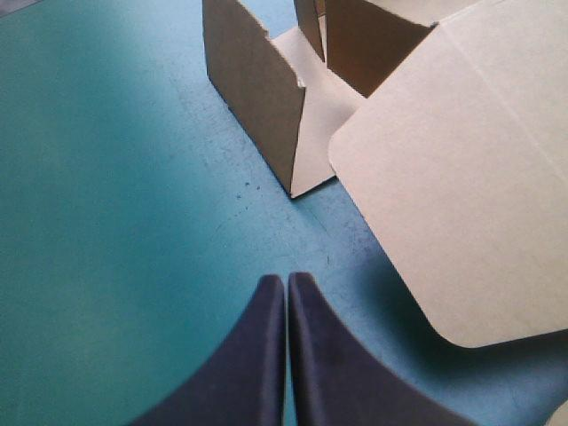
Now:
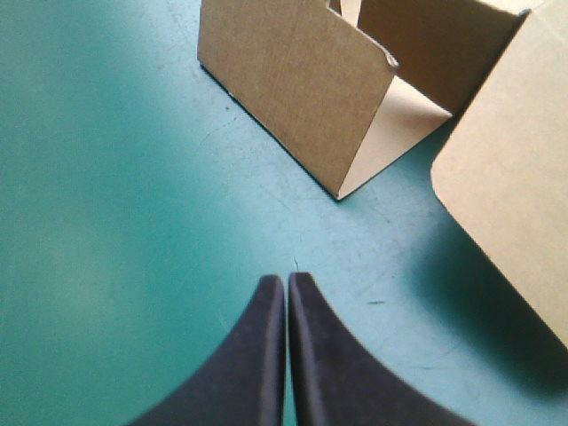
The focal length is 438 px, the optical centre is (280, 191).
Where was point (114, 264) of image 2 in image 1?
[128, 369]
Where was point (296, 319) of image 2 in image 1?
on the gripper
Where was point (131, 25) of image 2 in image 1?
[145, 114]
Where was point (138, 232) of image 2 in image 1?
[152, 332]
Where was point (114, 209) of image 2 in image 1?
[128, 307]
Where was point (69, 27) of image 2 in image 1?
[85, 118]
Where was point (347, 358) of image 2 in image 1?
on the gripper
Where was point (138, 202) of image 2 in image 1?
[151, 299]
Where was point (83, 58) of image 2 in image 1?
[99, 148]
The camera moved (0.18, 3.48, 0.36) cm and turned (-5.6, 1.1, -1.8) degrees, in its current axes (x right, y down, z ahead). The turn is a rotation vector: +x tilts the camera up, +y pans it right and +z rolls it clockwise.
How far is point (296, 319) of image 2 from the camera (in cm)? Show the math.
Same point in image 1: it moves with the camera, so can't triangulate
Depth: about 9.2 cm
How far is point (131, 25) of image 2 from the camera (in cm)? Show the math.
Same point in image 1: (145, 114)
Lens distortion: small
With the camera's turn undone = (145, 114) rotated by (5.6, -1.1, 1.8) degrees = (136, 64)
Parallax in y = 64 - 25 = 39 px
Pixels from centre = 64 - 191 = -127 px
Depth = (focal length * move down - pixels from centre * move ahead) / parallax = (438 * 3.48 - (-127) * 0.36) / 39 = (1524.24 - (-45.72)) / 39 = 1569.96 / 39 = 40.3 cm
